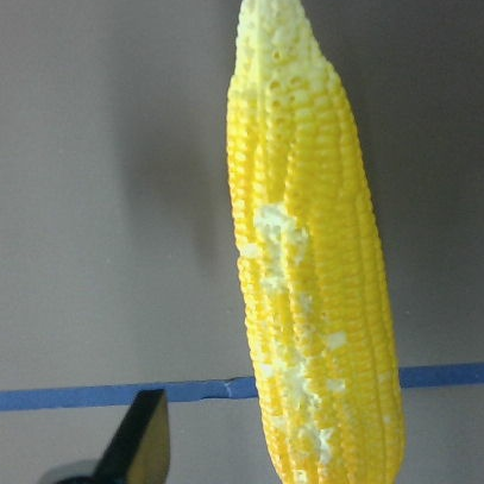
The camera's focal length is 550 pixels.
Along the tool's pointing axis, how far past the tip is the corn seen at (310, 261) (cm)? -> 1.5
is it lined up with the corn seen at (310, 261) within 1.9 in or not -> yes
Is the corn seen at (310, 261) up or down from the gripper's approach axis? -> up
